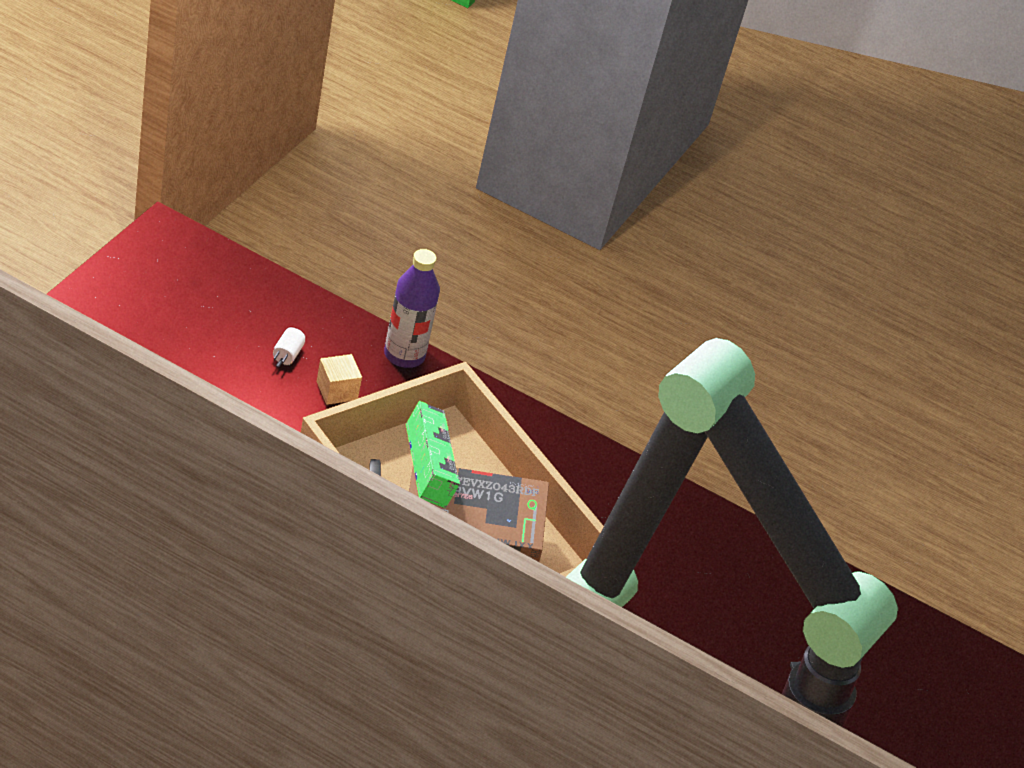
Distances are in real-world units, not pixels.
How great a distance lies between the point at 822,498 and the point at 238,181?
1342 mm

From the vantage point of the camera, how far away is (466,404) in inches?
110.89

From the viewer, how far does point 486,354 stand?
4001mm

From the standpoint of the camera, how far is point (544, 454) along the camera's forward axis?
281.4 centimetres

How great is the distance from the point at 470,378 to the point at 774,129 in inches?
83.61

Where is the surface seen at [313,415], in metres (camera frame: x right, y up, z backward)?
(-0.262, -0.042, -2.680)

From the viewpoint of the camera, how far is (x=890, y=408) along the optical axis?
4.110m

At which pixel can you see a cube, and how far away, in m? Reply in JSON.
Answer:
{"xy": [339, 379], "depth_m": 2.778}

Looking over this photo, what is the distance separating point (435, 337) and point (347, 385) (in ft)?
4.014

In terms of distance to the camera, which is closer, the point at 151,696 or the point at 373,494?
the point at 373,494

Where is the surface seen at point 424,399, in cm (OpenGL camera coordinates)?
(-12.0, -2.1, -279.1)

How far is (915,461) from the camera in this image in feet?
13.167

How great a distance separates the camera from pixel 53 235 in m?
4.011

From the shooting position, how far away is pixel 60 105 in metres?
4.297

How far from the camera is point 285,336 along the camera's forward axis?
9.318 ft

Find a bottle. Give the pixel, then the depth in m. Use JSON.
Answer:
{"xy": [413, 312], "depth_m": 2.810}

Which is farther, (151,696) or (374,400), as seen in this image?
(374,400)

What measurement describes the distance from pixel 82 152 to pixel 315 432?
1.754 metres
